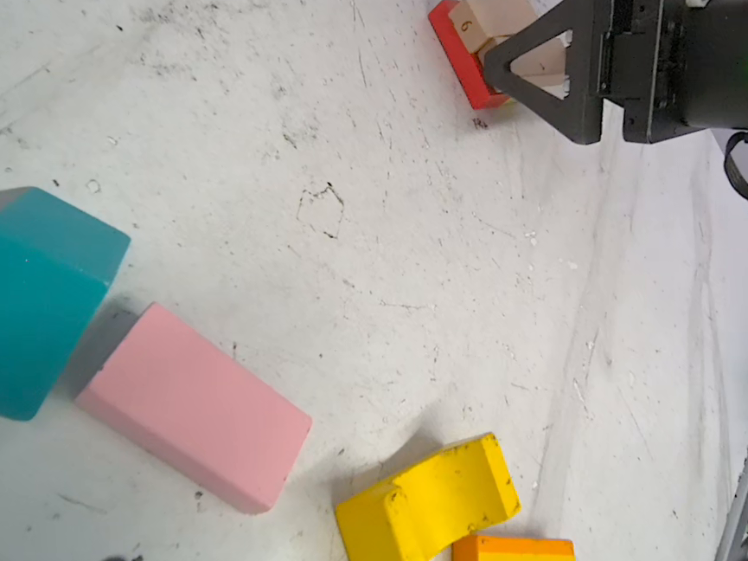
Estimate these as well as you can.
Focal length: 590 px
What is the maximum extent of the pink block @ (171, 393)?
59 mm
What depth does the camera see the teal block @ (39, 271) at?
142 mm
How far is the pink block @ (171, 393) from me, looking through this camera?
163 mm
